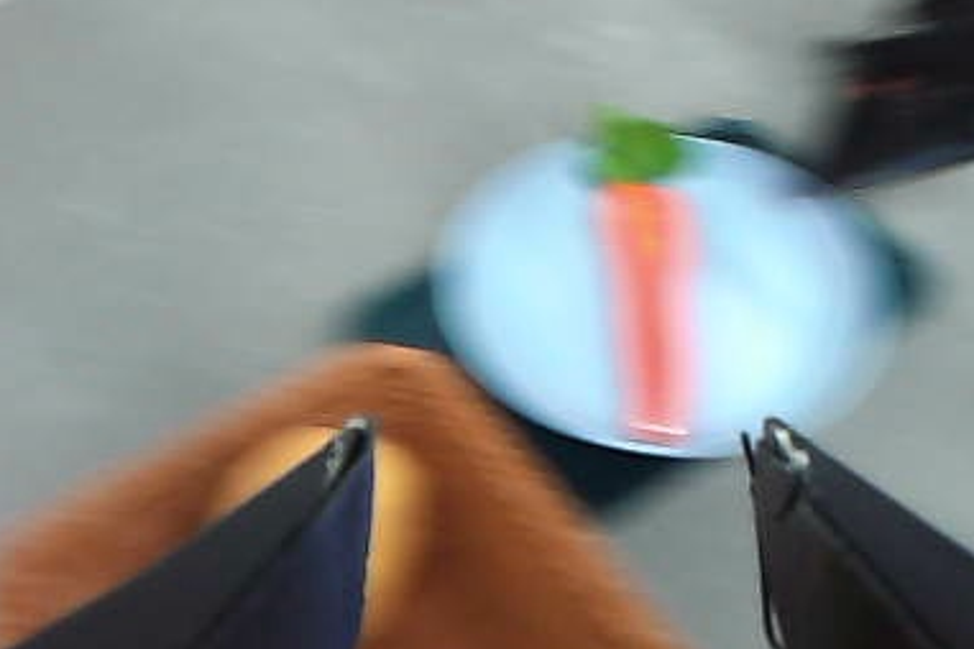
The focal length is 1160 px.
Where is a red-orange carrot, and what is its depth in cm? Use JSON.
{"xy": [645, 223], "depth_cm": 61.8}
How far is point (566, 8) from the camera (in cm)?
75.9
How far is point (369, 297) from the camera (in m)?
0.594
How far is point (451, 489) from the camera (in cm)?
47.5
